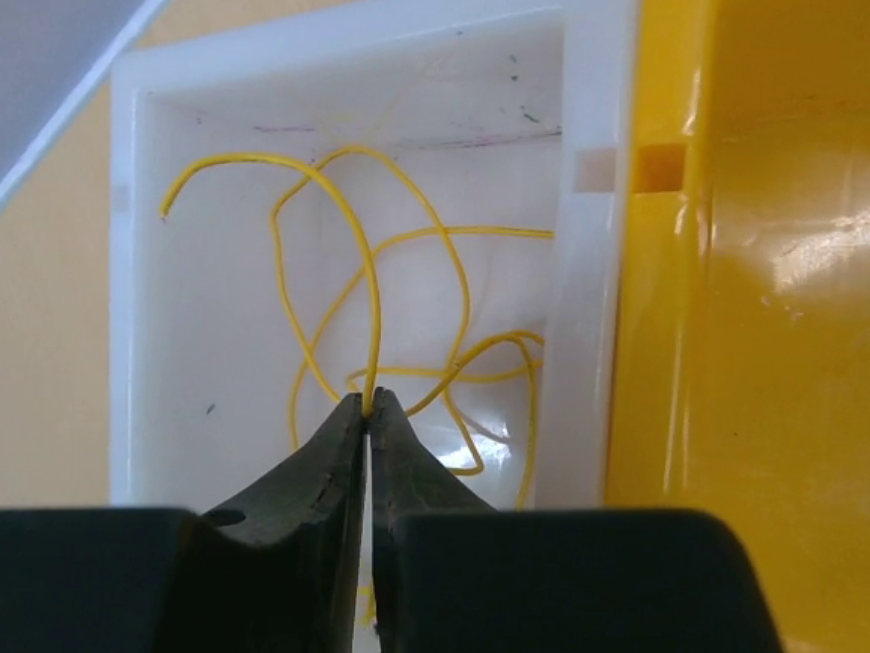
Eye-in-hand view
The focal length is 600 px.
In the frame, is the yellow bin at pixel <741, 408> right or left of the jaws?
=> right
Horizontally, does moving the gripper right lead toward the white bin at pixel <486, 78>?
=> yes
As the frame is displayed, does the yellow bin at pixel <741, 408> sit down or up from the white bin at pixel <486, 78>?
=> down
